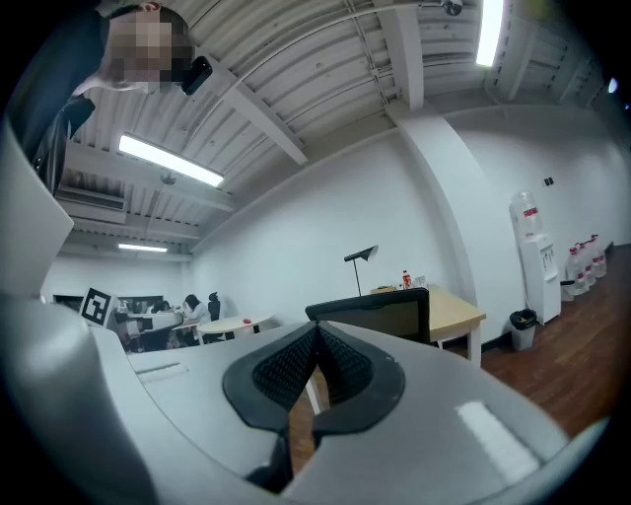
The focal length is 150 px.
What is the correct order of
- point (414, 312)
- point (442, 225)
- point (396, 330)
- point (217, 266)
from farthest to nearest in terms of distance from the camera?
point (217, 266) → point (442, 225) → point (396, 330) → point (414, 312)

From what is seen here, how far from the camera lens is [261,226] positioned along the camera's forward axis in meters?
2.418

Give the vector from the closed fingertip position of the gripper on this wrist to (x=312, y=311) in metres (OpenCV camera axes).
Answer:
(-0.018, 0.211, 0.489)

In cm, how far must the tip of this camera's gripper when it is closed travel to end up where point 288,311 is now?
217.9

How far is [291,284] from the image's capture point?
2068 mm

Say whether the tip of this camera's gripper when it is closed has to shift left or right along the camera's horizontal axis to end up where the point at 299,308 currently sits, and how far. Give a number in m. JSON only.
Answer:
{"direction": "left", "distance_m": 0.255}

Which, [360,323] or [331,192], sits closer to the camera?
[360,323]

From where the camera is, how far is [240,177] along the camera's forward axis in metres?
2.306

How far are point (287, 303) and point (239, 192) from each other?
2322 mm

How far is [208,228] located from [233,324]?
2863 millimetres

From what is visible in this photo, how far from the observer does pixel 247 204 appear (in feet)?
8.249

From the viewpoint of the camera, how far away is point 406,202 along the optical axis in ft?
4.832

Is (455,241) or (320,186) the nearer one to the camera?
(455,241)

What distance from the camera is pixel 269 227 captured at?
2.329 metres

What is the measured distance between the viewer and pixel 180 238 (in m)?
3.750

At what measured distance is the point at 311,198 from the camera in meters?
2.020

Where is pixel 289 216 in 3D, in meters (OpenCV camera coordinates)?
(-0.427, -0.475, 2.167)

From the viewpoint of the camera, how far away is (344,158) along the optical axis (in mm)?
1836

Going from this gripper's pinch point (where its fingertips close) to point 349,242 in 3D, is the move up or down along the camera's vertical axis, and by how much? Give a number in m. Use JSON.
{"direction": "up", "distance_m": 0.126}

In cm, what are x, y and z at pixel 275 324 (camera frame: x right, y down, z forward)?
(-67.0, 119.7, 215.1)

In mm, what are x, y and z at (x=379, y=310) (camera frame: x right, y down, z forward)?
(212, 216, 474)

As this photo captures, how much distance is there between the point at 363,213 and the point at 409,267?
0.801 meters

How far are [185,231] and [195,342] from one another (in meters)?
2.743

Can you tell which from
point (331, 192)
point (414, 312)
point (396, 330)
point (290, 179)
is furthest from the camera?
point (290, 179)

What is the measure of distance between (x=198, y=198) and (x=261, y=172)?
118.7 centimetres

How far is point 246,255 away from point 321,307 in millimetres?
2369

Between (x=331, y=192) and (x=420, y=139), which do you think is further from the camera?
(x=331, y=192)
